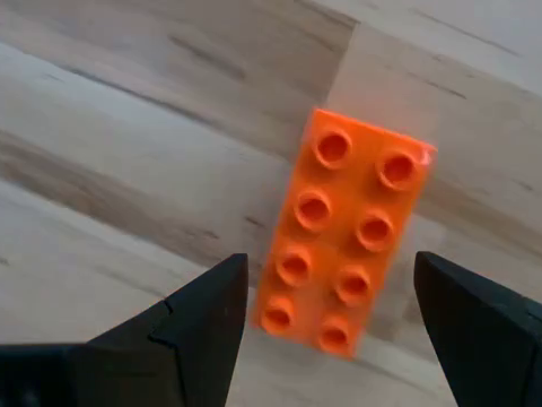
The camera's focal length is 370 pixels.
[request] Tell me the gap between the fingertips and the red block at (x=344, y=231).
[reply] approx. 0.6in
